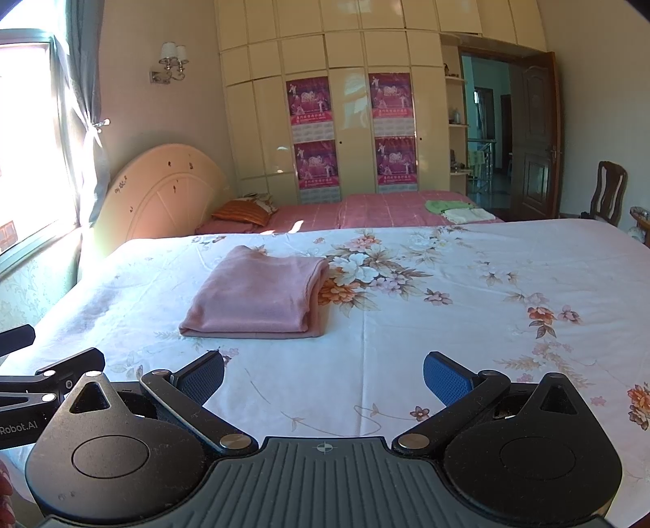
<question>How far away from the viewer does pixel (210, 97) sit?</question>
<answer>About 2.18 m</answer>
<question>Is it pixel (124, 440) or pixel (377, 111) that's farther from the camera?</question>
<answer>Pixel (377, 111)</answer>
<question>Determine whether pixel (418, 161) or pixel (78, 324) is closer to the camera.</question>
<answer>Pixel (78, 324)</answer>
<question>Tell me how far into the scene pixel (380, 161) sits, measured from the camera.</question>
<answer>About 2.73 m</answer>
<question>Less than 5 m between the lens and pixel (545, 114)? Yes or no?</question>
<answer>Yes</answer>
